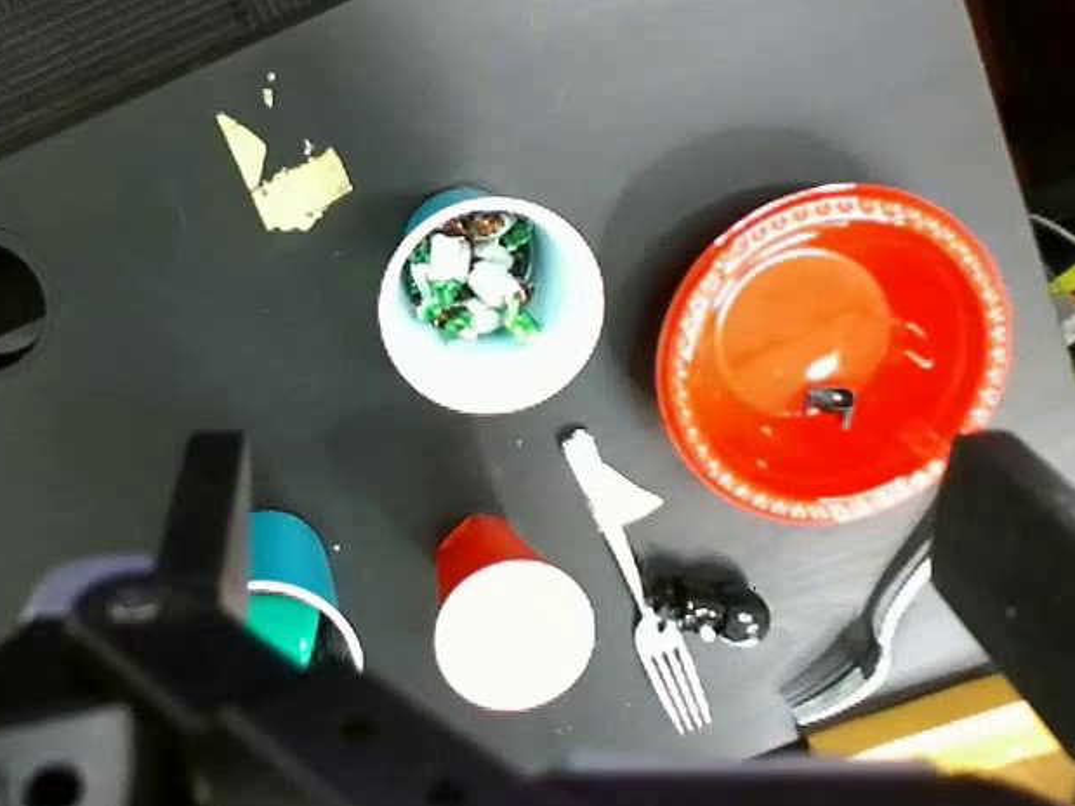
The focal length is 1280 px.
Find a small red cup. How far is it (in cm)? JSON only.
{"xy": [514, 626], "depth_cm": 61.0}
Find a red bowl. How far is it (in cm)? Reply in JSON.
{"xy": [775, 315], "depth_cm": 69.2}
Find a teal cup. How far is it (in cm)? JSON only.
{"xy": [290, 553], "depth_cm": 64.8}
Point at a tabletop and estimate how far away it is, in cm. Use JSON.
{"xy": [131, 348], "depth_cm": 68.6}
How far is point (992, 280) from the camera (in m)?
0.643
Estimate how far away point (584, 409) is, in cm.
70.3
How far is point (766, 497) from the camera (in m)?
0.671
